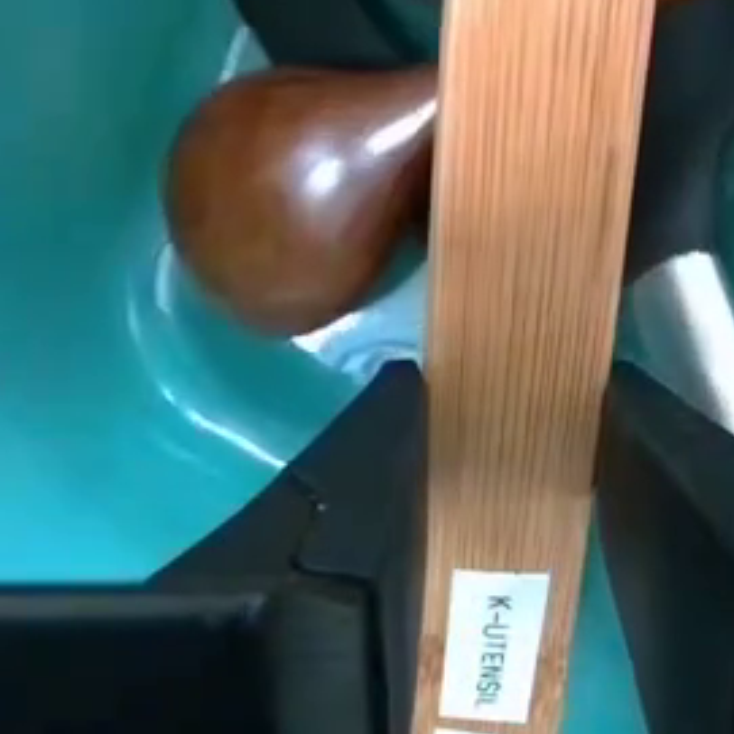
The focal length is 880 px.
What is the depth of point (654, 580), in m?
0.078
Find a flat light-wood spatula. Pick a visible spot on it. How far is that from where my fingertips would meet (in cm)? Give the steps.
Where the fingertips would meet: pixel (504, 415), depth: about 11.0 cm
Flat light-wood spatula: pixel (532, 174), depth: about 8.8 cm
Forward = object depth - fingertip depth = 8.8 - 11.0 = -2.2 cm
Right of the fingertips: about 0.1 cm
Down from the fingertips: about -2.8 cm
Straight-line distance = sqrt(forward^2 + right^2 + down^2) = sqrt((-2.2)^2 + 0.1^2 + (-2.8)^2) = 3.6 cm
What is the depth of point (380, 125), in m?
0.175
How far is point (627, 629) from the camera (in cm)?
8.4
